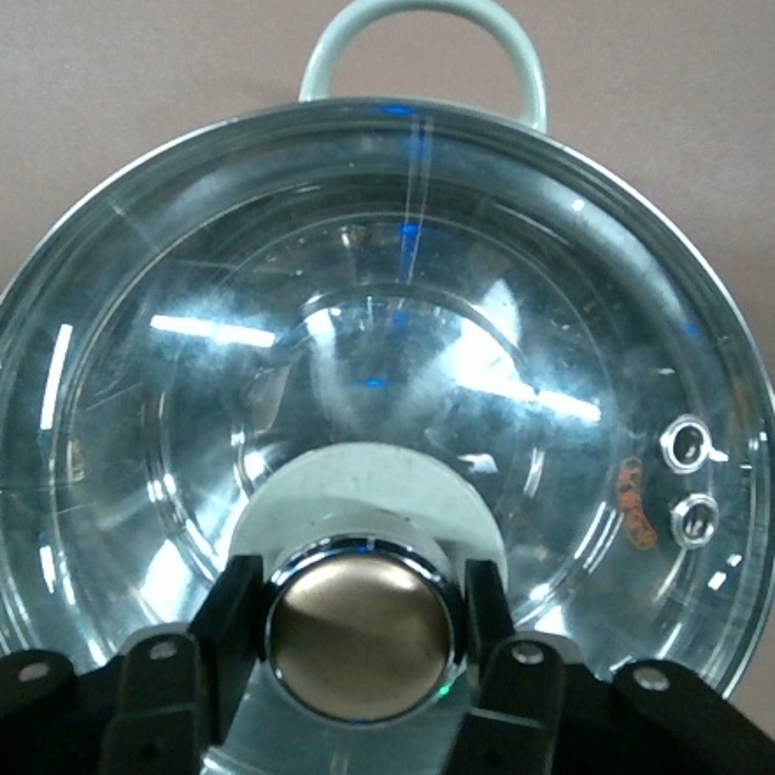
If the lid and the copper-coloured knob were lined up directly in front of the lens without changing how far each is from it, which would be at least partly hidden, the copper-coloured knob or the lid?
the lid
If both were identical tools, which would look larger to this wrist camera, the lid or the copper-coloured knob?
the copper-coloured knob
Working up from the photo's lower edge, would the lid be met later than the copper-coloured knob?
yes
